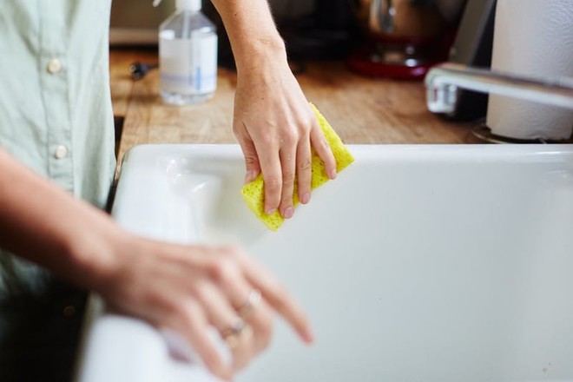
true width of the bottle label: 0.07 m
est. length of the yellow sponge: 0.11 m
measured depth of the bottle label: 1.42 m
